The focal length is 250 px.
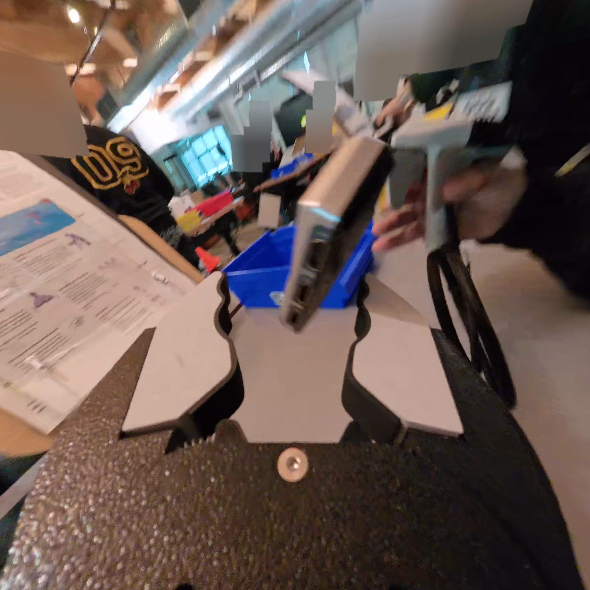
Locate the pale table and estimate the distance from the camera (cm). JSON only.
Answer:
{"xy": [542, 319], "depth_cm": 27.5}

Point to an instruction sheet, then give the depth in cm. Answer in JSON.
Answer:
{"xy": [64, 287], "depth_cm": 36.6}

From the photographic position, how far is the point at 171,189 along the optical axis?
1.55 meters

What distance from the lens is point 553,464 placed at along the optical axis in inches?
7.24

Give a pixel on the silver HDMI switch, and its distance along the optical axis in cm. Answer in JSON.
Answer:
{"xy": [332, 223], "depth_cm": 7.0}

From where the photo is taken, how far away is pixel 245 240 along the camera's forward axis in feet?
14.02

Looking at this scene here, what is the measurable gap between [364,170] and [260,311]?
0.49 meters

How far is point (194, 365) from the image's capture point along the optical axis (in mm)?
74

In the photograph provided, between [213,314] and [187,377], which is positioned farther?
[213,314]

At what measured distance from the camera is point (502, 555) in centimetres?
3.9

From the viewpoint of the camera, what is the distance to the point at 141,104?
4430 mm

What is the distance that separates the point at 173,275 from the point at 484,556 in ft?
1.66

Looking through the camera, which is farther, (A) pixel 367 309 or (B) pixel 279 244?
(B) pixel 279 244

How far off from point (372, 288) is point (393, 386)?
0.168 ft

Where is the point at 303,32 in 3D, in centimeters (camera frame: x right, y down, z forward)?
(16.9, -523.2, 493.8)

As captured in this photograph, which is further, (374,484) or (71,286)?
(71,286)

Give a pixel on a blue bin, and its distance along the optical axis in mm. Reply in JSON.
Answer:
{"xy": [255, 274], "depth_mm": 474}

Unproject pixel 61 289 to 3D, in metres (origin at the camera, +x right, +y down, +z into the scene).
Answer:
(-0.343, -0.008, 0.363)

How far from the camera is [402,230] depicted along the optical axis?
265 millimetres

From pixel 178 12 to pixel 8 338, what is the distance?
4614mm

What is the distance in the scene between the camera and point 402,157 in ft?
0.65
